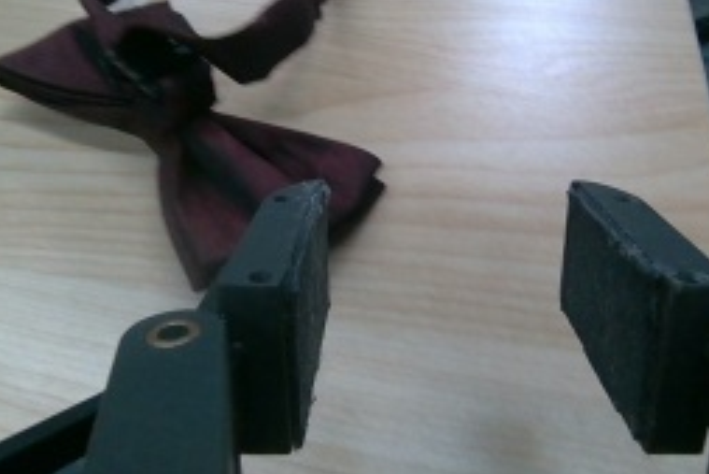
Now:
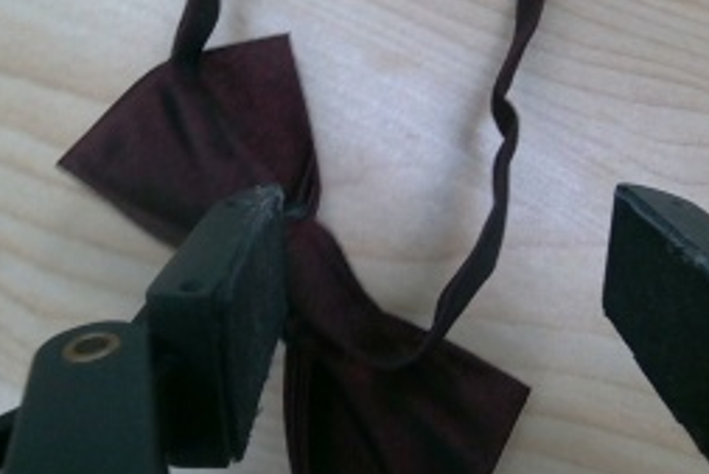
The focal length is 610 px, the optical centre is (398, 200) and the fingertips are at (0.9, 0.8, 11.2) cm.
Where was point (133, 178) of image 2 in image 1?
[49, 77]
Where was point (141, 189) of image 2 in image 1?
[56, 83]
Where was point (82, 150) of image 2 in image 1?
[11, 58]
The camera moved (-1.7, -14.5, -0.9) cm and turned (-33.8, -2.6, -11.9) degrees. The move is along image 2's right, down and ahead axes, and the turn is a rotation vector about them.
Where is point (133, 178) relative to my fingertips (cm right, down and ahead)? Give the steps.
Match in image 1: (49, 77)
Lens distortion: small
Without the rotation = (49, 77) rotated by (33.8, 2.6, 11.9) degrees = (35, -514)
Shift in y = -514 - 178 = -692 px
Pixels from centre = -514 - 200 = -714 px
Depth = (focal length × move down - pixels from centre × move ahead) / shift = (610 × (-14.5) - (-714) × (-0.9)) / (-692) = (-8845 - 642.6) / (-692) = -9487.6 / (-692) = 13.7 cm
Right of the camera = (x - centre x) × depth / focal length = (133 - 398) × 13.7 / 610 = -6.0 cm
Down from the camera = (y - centre y) × depth / focal length = (178 - 200) × 13.7 / 610 = -0.5 cm
Offset = (right, down, depth) - fingertips = (-6.0, -0.5, 13.7) - (0.9, 0.8, 11.2) = (-6.9, -1.3, 2.5) cm
Would the fingertips close on that exact spot? no
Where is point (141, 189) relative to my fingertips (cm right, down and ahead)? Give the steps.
Match in image 1: (56, 83)
Lens distortion: small
Without the rotation = (56, 83) rotated by (33.8, 2.6, 11.9) degrees = (46, -499)
Shift in y = -499 - 189 = -688 px
Pixels from centre = -499 - 200 = -699 px
Depth = (focal length × move down - pixels from centre × move ahead) / shift = (610 × (-14.5) - (-699) × (-0.9)) / (-688) = (-8845 - 629.1) / (-688) = -9474.1 / (-688) = 13.8 cm
Right of the camera = (x - centre x) × depth / focal length = (141 - 398) × 13.8 / 610 = -5.8 cm
Down from the camera = (y - centre y) × depth / focal length = (189 - 200) × 13.8 / 610 = -0.2 cm
Offset = (right, down, depth) - fingertips = (-5.8, -0.2, 13.8) - (0.9, 0.8, 11.2) = (-6.7, -1.0, 2.6) cm
Would the fingertips close on that exact spot? no
